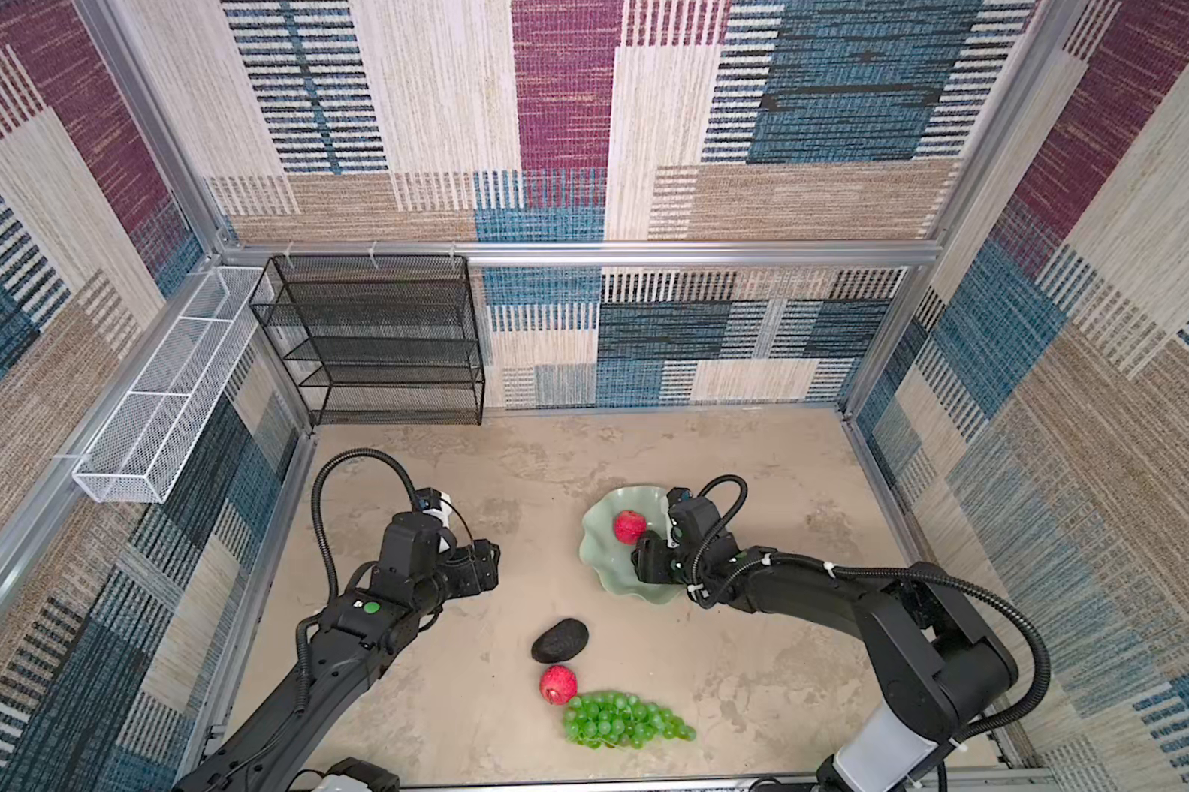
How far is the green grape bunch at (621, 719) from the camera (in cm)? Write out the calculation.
Real size: about 17.1 cm
Opposite edges: (562, 719), (680, 719)
Size in the image = 680 - 562 = 118 px
Focal length: about 570 px
Depth = focal length * real size / size in the image = 570 * 17.1 / 118 = 82.6 cm
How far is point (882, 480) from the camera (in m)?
1.165
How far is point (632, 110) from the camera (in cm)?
80.8
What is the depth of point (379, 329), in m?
1.114
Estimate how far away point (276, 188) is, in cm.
88.5
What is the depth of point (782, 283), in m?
1.053
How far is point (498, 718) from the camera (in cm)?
83.2
